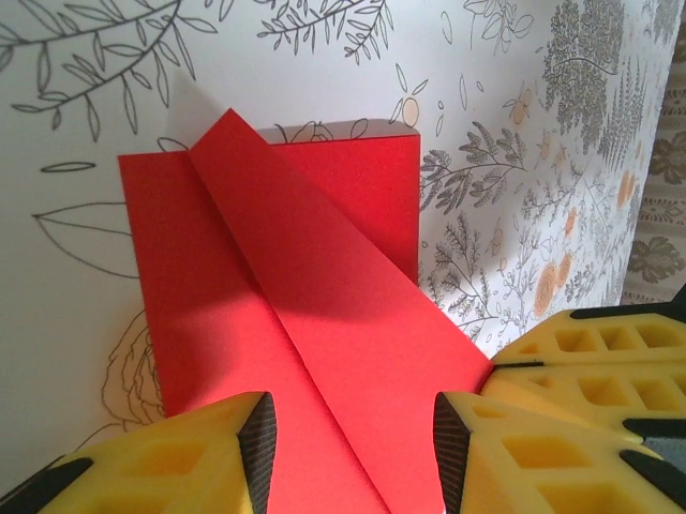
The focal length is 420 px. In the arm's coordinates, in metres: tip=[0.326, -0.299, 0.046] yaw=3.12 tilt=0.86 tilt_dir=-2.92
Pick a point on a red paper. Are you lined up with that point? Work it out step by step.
Red paper: at (322, 311)
Spot straight below the gripper: (275, 368)
Offset right in the picture ≈ 0.008 m
Offset up in the picture ≈ 0.016 m
Picture right, in the arm's axes = (cos(yaw), sin(yaw)) = (cos(3.12), sin(3.12)) = (-1.000, 0.022)
Picture up, in the arm's axes = (-sin(yaw), cos(yaw)) = (-0.022, -1.000)
Move = offset right × picture right + offset up × picture up = 0.008 × (-1.000, 0.022) + 0.016 × (-0.022, -1.000) = (-0.008, -0.016) m
New position = tip + move = (0.326, -0.299) + (-0.008, -0.016) = (0.318, -0.315) m
Length of the move = √((-0.008)² + (-0.016)²) = 0.018 m
Lined up (within 0.02 m)? 0.018 < 0.02, so yes
